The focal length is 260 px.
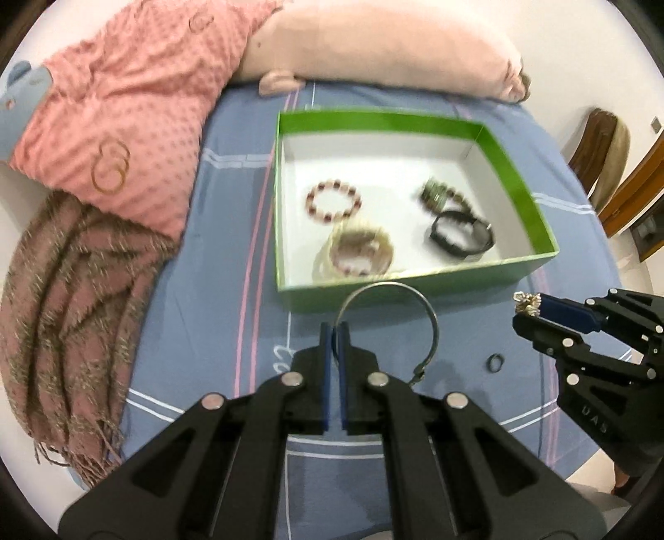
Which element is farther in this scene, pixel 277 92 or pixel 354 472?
pixel 277 92

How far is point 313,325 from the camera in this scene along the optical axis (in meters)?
0.22

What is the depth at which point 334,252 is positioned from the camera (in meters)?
0.23

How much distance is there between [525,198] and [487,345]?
0.17 metres

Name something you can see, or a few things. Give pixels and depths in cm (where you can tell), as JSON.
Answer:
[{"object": "dark ring", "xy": [494, 362]}, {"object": "bedspread", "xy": [216, 299], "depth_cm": 22.3}, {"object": "bangle", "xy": [431, 320]}, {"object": "dark watch", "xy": [461, 237], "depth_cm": 26.2}, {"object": "box", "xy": [518, 179], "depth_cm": 22.2}, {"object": "pale watch", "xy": [359, 252], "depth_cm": 24.3}]

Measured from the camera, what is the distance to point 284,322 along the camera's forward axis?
8.59 inches

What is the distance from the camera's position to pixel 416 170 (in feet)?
0.98

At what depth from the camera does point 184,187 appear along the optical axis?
0.785ft

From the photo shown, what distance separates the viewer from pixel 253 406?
2.51 inches

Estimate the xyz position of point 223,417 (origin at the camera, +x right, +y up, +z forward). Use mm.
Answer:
(-31, -43, 59)

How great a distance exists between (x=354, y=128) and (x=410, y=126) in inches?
2.77

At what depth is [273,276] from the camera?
0.24 metres

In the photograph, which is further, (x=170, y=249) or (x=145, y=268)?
(x=170, y=249)

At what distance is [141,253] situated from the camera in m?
0.21

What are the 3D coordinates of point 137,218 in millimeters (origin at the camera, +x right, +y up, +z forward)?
(-193, 46, 195)

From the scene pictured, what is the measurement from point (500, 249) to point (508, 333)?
0.331ft

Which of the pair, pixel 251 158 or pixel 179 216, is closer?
pixel 179 216

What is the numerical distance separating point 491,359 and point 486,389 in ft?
0.10
